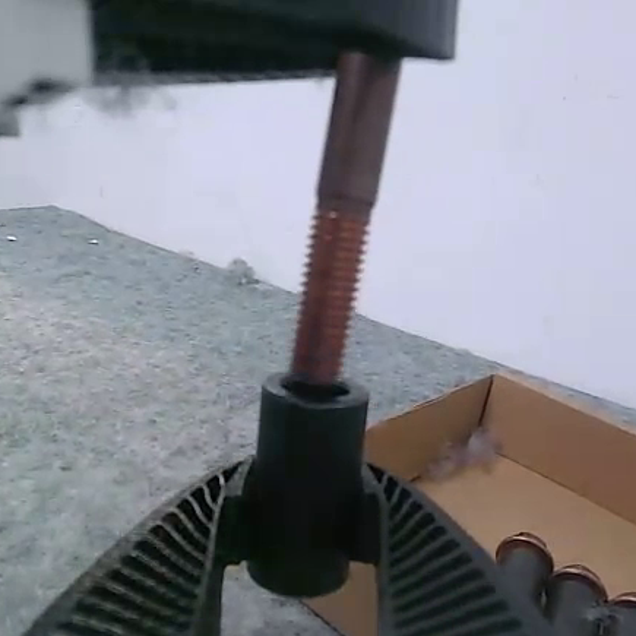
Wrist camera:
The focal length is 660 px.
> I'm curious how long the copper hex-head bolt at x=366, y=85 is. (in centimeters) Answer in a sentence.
I'd say 5.0 centimeters.
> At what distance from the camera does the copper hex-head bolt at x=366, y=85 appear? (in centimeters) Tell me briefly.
Maybe 8.8 centimeters.
